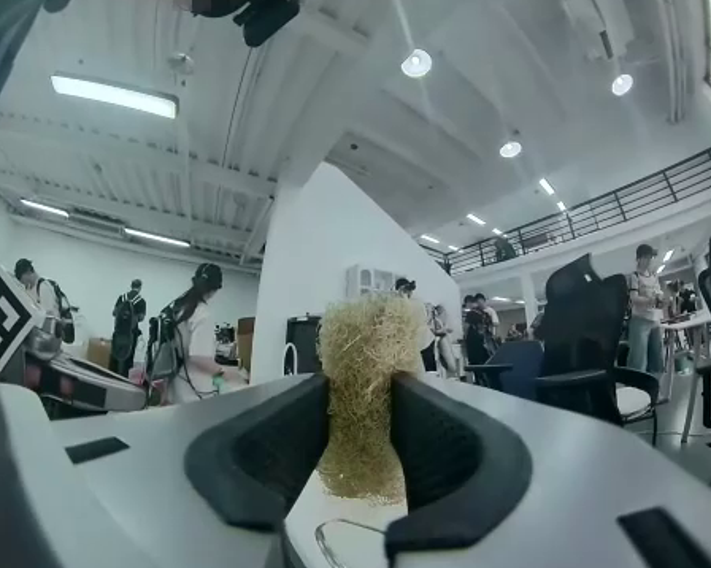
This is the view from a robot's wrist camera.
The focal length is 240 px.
Using depth, how far is the spot at 186,316 from the spot at 275,183? Measure in feet. Format: JSON
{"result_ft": 6.5}

how far the spot at 351,76 from the spot at 322,148
Measure in feet. Format: JSON
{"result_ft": 2.3}

Is the spot at 351,76 or the spot at 275,183 the nearer one? Format: JSON
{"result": "spot at 351,76"}

Depth to the spot at 240,203, please. Measure in feet. Format: JSON
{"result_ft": 10.4}

